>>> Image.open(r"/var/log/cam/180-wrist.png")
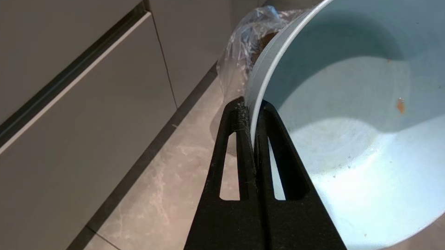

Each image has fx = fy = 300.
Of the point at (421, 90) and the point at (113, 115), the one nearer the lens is the point at (421, 90).
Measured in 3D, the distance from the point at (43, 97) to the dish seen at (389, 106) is 439 millimeters.
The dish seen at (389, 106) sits 202 millimeters from the camera.
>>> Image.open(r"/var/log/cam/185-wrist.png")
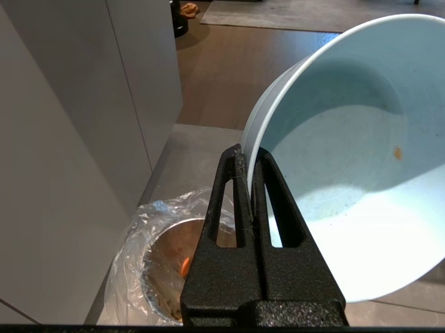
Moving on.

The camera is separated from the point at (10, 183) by 398 millimeters.
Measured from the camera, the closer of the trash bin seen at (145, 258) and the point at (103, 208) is the trash bin seen at (145, 258).
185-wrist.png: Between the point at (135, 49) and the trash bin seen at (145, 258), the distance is 470 millimeters.
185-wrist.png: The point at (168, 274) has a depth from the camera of 589 millimeters.
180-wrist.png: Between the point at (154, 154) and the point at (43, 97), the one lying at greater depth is the point at (154, 154).
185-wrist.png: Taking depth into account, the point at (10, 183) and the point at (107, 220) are 293 millimeters apart.
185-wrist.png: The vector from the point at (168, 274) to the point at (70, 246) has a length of 188 millimeters.
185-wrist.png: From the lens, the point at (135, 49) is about 695 millimeters away.
